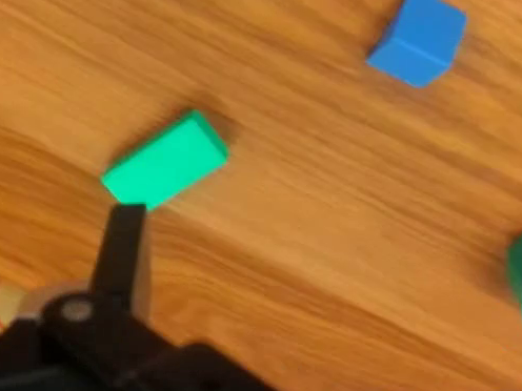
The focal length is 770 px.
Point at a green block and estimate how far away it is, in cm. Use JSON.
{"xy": [181, 155], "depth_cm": 37.6}
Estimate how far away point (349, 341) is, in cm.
42.3
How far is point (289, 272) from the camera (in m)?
0.411
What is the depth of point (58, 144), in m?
0.399
